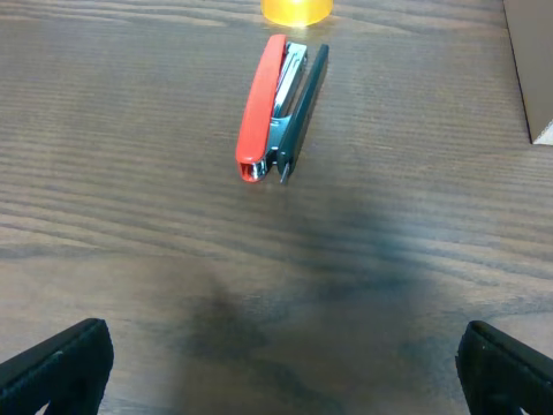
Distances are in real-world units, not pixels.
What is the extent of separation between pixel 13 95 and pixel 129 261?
160 mm

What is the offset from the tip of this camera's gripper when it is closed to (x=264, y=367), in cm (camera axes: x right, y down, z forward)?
(-0.6, 3.6, 7.0)

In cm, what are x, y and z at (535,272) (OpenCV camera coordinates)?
(12.4, 3.1, 17.6)

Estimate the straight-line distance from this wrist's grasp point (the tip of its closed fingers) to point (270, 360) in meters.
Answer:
0.079

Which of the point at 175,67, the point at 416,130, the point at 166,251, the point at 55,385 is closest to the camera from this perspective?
the point at 55,385

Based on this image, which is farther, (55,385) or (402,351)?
(402,351)

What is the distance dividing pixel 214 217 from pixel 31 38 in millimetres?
218

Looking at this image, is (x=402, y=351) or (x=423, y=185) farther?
(x=423, y=185)

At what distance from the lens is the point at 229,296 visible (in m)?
0.180

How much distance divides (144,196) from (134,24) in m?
0.154

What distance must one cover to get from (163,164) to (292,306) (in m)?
0.112

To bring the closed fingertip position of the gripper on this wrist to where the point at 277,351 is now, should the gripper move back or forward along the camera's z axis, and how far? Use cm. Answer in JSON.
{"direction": "forward", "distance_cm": 7.3}

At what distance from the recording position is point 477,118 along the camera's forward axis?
22.2 centimetres

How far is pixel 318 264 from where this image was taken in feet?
0.608

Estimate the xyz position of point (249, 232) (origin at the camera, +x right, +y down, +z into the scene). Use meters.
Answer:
(-0.014, 0.013, 0.196)

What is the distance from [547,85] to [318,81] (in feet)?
0.415

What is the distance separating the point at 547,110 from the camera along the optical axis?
0.197 metres

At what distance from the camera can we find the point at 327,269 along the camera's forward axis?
0.184 m

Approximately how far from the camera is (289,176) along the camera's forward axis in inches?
8.28

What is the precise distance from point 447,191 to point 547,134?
0.211 feet

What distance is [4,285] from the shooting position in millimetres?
191

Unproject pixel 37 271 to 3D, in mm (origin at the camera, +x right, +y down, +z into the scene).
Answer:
(-123, 33, 193)

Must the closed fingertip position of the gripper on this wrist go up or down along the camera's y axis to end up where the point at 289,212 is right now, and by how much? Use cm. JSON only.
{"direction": "up", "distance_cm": 3.1}

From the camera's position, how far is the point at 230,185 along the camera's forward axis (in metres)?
0.210

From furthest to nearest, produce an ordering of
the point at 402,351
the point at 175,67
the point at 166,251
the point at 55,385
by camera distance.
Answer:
the point at 175,67 → the point at 166,251 → the point at 402,351 → the point at 55,385

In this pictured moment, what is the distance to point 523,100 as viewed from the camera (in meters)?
0.226

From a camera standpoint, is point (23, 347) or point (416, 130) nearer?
point (23, 347)
